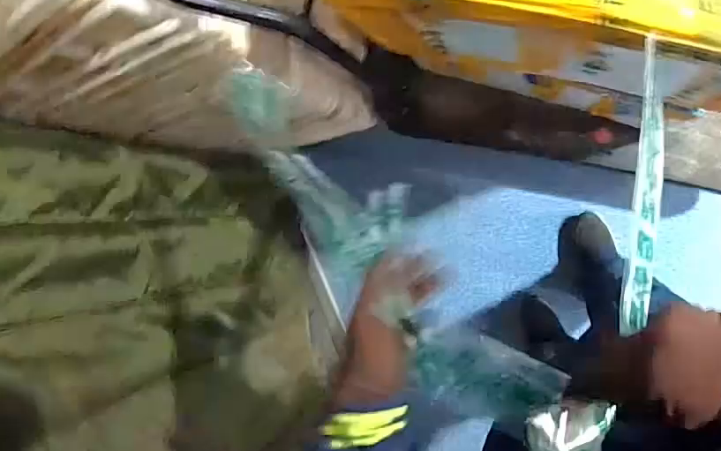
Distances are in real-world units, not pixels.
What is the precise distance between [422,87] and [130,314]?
2.502 feet

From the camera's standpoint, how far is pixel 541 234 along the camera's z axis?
125.0 centimetres

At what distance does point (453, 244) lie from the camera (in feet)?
4.358

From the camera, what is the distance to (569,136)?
114.2cm

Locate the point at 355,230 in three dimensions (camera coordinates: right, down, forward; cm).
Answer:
(-0.4, 0.4, 47.0)

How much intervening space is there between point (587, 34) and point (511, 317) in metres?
0.875

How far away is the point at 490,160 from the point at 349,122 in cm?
36.5

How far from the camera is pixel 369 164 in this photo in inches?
51.84

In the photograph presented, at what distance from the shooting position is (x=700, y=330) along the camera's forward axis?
0.909 feet

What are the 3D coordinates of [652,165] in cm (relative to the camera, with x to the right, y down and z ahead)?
(24.7, -5.5, 41.7)

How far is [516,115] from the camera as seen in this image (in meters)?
1.151

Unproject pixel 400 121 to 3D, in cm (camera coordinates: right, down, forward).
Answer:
(8.6, -23.6, 122.5)

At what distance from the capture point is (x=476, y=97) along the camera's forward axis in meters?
1.171

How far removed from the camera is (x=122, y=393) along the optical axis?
0.718m

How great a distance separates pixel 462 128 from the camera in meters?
1.226
